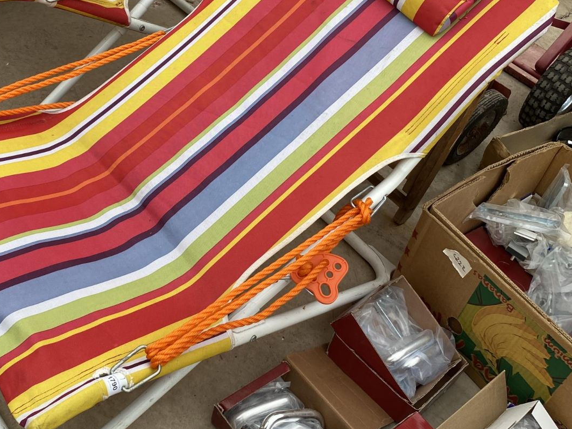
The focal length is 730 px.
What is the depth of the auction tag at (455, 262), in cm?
189.0
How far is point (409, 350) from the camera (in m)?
1.894
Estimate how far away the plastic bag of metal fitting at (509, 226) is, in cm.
212.3
